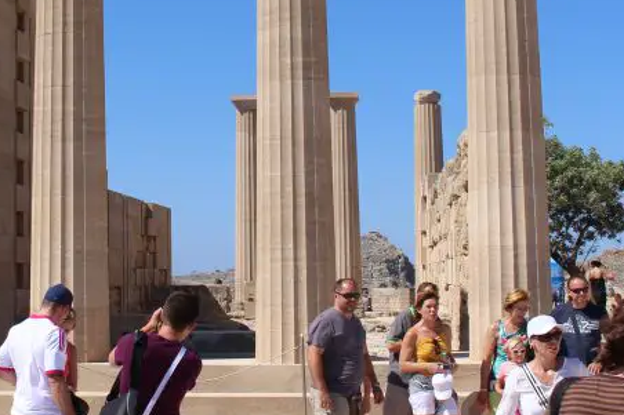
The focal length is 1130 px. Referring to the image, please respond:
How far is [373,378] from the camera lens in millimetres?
10627

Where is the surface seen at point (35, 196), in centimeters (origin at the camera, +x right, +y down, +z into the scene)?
(-374, -14, 1506)

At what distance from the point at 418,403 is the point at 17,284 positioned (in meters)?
9.63

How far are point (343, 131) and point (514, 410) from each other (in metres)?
21.4

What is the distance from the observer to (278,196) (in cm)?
1479

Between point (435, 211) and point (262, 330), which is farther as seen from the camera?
point (435, 211)

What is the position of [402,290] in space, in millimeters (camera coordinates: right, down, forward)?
(3570, 3289, 46365)

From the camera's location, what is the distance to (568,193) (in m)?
54.5

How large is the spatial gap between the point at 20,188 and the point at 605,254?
48.7m

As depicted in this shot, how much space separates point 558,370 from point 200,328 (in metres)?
15.6

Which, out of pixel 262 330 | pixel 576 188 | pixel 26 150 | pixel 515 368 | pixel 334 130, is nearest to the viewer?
pixel 515 368

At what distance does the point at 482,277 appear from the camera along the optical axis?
1480 cm

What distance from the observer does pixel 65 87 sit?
1488 cm

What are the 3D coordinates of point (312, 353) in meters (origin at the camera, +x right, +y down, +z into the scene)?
(0.00, 1.26, 9.95)

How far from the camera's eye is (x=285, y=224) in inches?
580

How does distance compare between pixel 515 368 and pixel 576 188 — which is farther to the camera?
pixel 576 188

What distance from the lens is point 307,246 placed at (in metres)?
14.7

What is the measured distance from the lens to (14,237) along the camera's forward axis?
18826 mm

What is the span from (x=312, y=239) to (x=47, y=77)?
13.6 ft

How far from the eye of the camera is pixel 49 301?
8.19m

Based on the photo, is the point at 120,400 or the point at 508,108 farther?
the point at 508,108

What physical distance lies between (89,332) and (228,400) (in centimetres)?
230

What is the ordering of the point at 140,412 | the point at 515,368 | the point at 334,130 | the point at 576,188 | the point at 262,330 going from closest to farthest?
the point at 140,412 < the point at 515,368 < the point at 262,330 < the point at 334,130 < the point at 576,188
